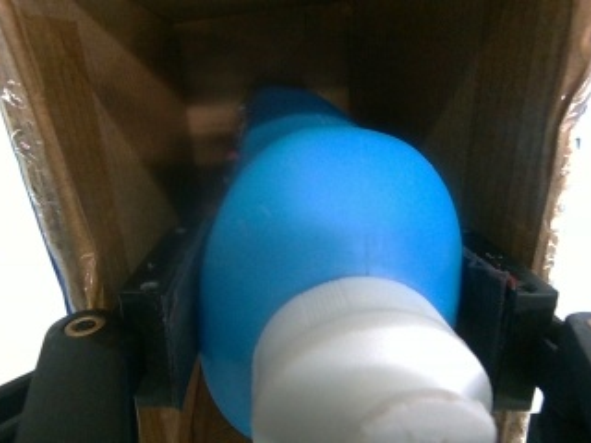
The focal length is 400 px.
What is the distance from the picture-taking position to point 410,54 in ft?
0.52

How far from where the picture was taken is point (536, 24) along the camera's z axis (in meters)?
0.09

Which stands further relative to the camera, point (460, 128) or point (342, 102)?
point (342, 102)

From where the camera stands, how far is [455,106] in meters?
0.13

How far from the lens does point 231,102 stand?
0.803ft

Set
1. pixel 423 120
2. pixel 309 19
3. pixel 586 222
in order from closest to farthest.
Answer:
1. pixel 423 120
2. pixel 309 19
3. pixel 586 222

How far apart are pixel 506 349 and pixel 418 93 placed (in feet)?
0.35

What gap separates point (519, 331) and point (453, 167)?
2.73 inches

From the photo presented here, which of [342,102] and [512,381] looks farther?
[342,102]

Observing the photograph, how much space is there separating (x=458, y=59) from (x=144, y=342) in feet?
0.38

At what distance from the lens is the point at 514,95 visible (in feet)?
0.32

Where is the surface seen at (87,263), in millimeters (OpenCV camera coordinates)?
(-40, 8, 75)

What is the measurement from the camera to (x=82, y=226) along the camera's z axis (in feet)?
0.29

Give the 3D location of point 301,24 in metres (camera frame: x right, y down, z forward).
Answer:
(0.004, -0.115, 0.235)

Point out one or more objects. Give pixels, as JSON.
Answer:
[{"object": "blue bottle", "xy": [331, 213]}, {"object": "white cap", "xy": [366, 360]}]

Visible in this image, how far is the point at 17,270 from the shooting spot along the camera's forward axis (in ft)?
0.87

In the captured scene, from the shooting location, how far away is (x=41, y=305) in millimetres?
274

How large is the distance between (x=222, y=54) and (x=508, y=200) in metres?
0.20
